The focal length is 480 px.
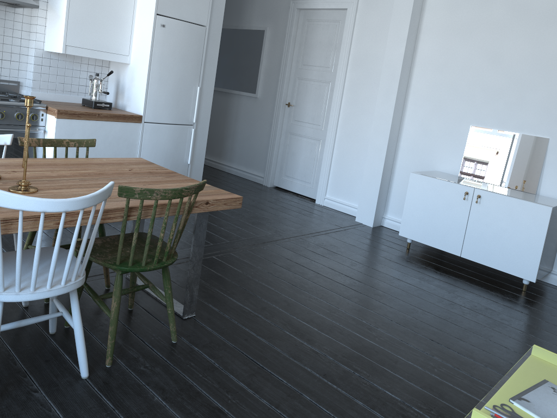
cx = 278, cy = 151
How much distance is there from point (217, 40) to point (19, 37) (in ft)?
6.02

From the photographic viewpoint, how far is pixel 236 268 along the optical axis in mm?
3448

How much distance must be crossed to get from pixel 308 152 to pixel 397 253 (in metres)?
2.06

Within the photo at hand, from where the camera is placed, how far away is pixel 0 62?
13.9 feet

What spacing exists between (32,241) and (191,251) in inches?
39.0

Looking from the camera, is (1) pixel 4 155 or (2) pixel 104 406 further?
(1) pixel 4 155

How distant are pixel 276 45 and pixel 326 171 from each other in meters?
1.86

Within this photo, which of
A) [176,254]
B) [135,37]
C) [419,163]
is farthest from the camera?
[419,163]

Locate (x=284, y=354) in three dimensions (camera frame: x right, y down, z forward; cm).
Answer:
(3, 102, 243)

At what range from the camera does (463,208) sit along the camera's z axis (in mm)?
4137

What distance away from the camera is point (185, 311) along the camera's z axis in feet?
8.57

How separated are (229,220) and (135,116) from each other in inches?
51.5

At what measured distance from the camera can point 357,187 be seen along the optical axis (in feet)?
18.1

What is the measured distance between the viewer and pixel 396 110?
5.02 metres

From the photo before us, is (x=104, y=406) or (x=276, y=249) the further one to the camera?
(x=276, y=249)

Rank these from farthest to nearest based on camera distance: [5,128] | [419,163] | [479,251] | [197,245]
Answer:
[419,163]
[479,251]
[5,128]
[197,245]

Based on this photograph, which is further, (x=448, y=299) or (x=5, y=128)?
(x=5, y=128)

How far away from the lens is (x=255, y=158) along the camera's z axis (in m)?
6.64

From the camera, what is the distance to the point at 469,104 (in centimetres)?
466

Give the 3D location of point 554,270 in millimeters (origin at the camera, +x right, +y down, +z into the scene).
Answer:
(2399, 1033, 4162)

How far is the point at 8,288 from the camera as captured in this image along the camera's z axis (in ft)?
5.78

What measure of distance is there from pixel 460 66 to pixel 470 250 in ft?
5.90

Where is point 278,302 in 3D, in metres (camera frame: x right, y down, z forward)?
(0.00, 0.94, 2.99)
